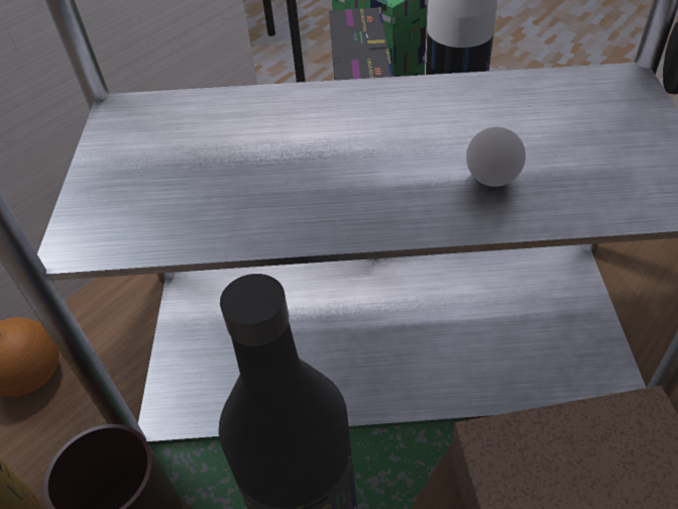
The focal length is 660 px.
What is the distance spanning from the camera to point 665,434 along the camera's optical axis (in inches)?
19.76

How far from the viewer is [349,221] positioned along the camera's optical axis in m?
0.43

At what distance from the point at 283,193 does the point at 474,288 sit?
29.4 cm

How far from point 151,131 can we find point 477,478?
361 mm

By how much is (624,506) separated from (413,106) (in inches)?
13.31

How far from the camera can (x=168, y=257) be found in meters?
0.42

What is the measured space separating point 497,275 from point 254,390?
0.41 metres

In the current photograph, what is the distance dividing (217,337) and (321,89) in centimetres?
26.7

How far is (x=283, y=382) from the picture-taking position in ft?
1.10

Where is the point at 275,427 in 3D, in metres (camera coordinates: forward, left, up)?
(0.350, 0.033, -0.091)

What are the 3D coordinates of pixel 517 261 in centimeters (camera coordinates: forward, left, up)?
(69.8, -19.1, -0.7)

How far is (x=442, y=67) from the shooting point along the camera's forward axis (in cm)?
75.1

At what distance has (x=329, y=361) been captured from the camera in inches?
24.75

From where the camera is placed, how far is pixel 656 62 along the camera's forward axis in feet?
1.75

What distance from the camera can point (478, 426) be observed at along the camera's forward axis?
20.38 inches

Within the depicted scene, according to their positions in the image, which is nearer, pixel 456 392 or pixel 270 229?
pixel 270 229

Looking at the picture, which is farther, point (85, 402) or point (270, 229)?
point (85, 402)

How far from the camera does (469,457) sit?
50.1 cm

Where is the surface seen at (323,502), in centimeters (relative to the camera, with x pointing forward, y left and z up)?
(40.1, 0.9, -15.1)

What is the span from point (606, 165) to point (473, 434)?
229mm
